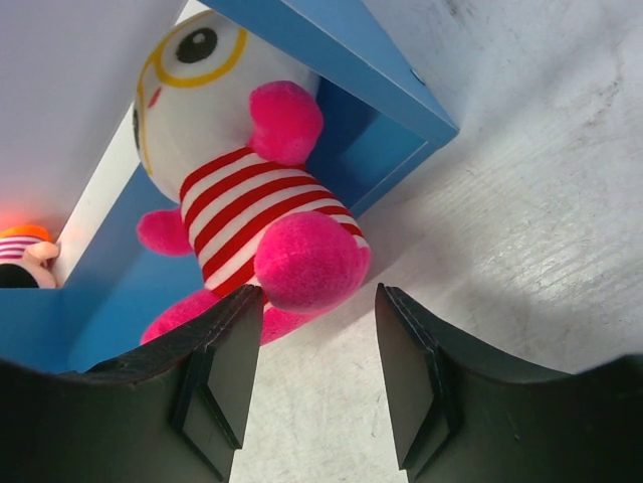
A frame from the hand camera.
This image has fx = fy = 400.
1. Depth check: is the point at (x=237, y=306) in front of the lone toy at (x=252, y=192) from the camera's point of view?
Yep.
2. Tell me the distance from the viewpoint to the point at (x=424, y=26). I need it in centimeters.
Maybe 20.3 centimeters.
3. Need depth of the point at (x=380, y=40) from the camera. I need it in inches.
It's 7.2 inches away.
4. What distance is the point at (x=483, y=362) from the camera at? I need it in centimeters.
Looks like 7.5 centimeters.
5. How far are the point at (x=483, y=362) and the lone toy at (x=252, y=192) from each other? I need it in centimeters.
Around 12.0 centimeters.
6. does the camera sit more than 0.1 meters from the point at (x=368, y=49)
Yep.
